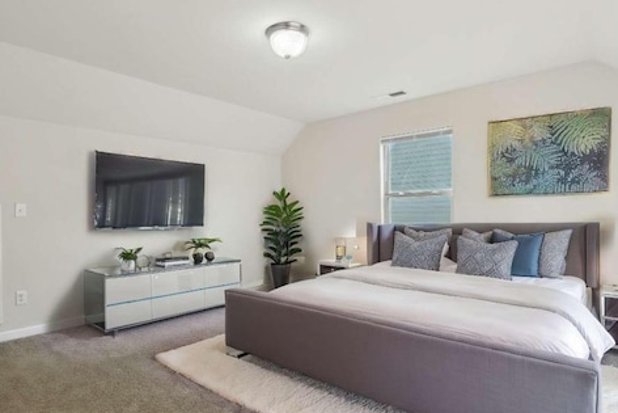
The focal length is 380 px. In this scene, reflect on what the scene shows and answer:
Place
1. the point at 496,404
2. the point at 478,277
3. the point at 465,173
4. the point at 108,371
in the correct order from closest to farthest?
the point at 496,404 → the point at 108,371 → the point at 478,277 → the point at 465,173

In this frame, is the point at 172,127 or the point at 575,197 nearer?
the point at 575,197

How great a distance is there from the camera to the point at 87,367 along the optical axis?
274 centimetres

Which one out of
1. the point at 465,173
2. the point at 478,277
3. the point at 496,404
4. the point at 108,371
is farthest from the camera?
the point at 465,173

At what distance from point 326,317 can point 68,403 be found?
1.69 m

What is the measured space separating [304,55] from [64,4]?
5.80 ft

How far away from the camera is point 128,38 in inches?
109

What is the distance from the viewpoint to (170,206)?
452 cm

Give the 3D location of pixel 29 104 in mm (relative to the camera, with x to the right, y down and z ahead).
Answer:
(-2574, -937, 3313)

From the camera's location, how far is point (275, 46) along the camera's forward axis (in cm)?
272

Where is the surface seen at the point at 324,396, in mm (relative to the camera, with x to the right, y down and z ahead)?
(87, 1186, 2324)

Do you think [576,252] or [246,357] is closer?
[246,357]

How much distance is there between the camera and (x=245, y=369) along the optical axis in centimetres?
271

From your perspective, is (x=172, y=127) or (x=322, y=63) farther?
(x=172, y=127)

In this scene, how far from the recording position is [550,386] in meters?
1.70

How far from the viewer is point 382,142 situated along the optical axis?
497 centimetres

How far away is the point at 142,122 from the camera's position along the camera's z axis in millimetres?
4154

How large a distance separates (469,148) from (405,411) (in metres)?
3.07

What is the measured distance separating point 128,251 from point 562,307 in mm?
3878

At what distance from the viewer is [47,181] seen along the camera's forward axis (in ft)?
11.8

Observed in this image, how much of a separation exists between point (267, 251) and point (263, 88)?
8.83 ft

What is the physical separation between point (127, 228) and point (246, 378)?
7.99ft

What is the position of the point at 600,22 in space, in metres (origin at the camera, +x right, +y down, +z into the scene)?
(2.02, -1.28, 2.81)
